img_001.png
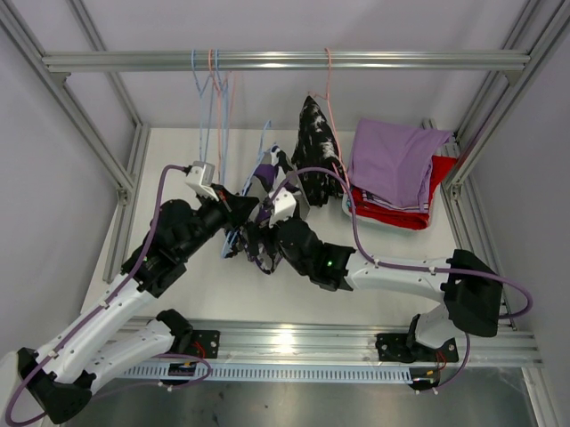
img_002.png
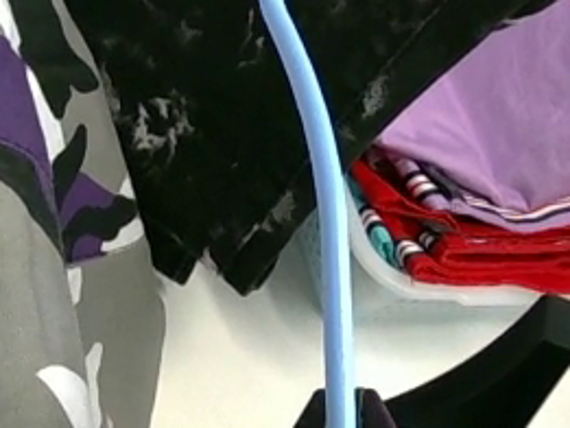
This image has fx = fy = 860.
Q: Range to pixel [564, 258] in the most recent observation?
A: 51.5 cm.
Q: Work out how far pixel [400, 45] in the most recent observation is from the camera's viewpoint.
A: 31.8 cm.
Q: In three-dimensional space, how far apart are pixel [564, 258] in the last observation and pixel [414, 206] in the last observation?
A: 10.6 cm.
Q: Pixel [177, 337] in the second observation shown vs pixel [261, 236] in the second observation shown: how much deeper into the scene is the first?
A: 12.5 cm.
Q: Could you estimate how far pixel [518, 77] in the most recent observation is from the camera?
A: 59.6 cm.
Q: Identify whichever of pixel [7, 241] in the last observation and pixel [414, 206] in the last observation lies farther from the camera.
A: Pixel [414, 206] in the last observation.
